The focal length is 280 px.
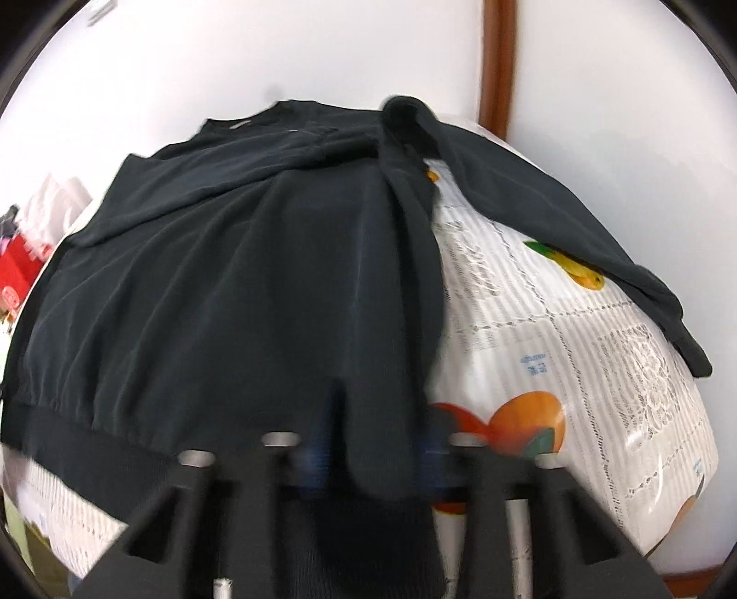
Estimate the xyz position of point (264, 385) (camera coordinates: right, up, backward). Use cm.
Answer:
(-5.2, -3.4, -12.4)

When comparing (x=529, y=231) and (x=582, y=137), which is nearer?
(x=529, y=231)

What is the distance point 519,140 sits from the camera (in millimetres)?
444

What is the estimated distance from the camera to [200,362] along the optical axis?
0.126 metres

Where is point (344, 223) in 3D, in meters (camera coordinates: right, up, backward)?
(-0.022, 0.066, -0.200)

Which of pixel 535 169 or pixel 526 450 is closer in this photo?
pixel 526 450

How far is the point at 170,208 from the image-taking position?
23.0 cm

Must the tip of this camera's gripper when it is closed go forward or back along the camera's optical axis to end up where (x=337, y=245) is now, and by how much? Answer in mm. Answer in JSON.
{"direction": "forward", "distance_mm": 58}

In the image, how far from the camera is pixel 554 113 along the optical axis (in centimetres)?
32.3

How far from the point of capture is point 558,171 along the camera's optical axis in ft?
1.217

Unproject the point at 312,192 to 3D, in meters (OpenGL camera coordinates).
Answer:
(-0.052, 0.102, -0.221)

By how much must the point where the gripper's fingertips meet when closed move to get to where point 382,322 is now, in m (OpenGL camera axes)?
(0.002, 0.032, -0.004)

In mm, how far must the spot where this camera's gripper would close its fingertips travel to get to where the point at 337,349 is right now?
28

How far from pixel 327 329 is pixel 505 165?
0.918 ft

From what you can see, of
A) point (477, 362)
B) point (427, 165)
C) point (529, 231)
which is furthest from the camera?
point (427, 165)

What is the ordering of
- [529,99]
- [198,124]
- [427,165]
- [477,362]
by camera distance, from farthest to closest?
[198,124] > [529,99] > [427,165] > [477,362]

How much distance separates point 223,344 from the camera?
5.24 inches

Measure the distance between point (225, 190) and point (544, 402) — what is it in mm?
318

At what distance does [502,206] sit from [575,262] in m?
0.080

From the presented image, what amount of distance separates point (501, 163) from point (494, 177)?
1.98 inches

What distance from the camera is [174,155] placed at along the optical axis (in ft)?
1.248

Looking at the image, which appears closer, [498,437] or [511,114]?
[498,437]

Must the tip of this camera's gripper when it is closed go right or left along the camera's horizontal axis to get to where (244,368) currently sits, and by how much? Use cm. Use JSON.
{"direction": "left", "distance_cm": 6.5}

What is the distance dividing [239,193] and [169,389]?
0.189 m

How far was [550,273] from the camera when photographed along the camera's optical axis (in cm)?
18.7

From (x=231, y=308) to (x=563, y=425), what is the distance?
0.645 ft

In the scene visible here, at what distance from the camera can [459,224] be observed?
0.213 m
